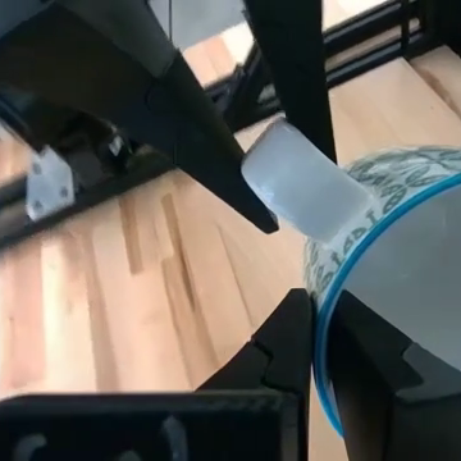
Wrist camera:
The white handle at (299, 183) — how wide is it in reality in cm?
1.8 cm.
How long do you think the white handle at (299, 183) is?
a. 2.0 cm b. 4.7 cm c. 3.1 cm d. 7.3 cm
c
